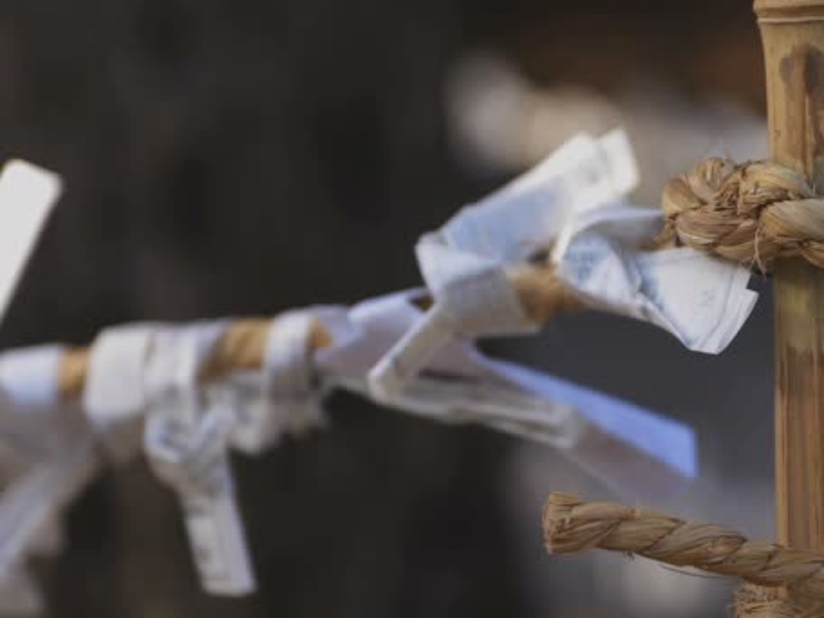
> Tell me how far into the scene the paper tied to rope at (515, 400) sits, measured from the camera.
0.577 m.
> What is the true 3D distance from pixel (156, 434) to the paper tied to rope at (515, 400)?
0.099 m.
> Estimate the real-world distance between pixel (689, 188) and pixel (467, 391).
0.114 m.
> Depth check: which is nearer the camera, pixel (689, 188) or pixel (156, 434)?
Pixel (689, 188).
